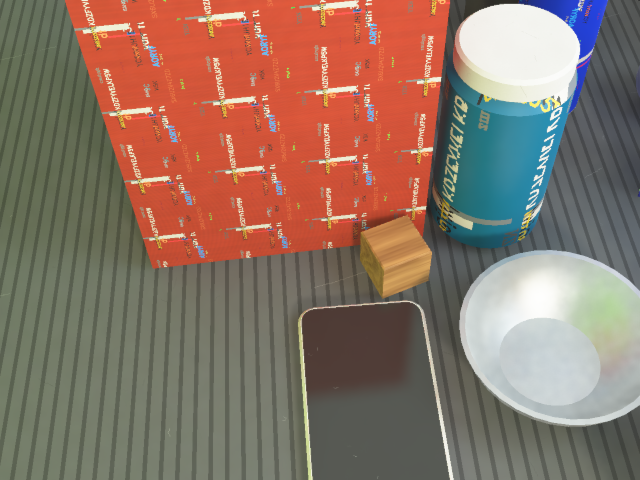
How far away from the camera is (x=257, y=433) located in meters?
0.447

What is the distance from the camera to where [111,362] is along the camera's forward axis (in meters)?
0.476

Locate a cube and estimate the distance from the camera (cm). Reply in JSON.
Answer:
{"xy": [395, 256], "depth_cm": 47.7}

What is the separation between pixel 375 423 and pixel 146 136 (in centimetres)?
19.0

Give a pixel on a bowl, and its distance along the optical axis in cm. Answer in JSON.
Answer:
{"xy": [555, 337], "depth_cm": 47.3}

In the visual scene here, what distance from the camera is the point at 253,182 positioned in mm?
461

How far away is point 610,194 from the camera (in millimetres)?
539

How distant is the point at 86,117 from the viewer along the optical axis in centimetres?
59.5

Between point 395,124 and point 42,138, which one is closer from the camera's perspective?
point 395,124

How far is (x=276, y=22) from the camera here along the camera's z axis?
377mm

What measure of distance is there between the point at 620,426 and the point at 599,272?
84 millimetres

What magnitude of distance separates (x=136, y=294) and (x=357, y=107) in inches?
7.14

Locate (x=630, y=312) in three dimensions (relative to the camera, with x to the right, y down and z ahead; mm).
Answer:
(170, 40, 457)

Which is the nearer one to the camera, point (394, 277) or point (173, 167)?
point (173, 167)

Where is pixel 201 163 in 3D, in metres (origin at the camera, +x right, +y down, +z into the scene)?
(-0.063, -0.041, 0.444)

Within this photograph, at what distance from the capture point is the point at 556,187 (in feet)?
1.785

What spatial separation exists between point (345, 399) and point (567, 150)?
241 millimetres

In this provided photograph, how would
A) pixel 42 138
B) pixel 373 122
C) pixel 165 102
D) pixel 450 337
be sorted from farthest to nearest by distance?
pixel 42 138 > pixel 450 337 > pixel 373 122 > pixel 165 102

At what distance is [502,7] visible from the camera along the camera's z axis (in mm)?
440
